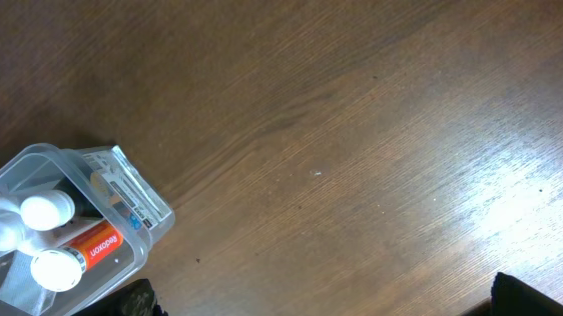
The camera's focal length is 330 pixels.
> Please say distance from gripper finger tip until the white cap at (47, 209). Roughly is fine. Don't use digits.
Two hundred fifty-nine millimetres.
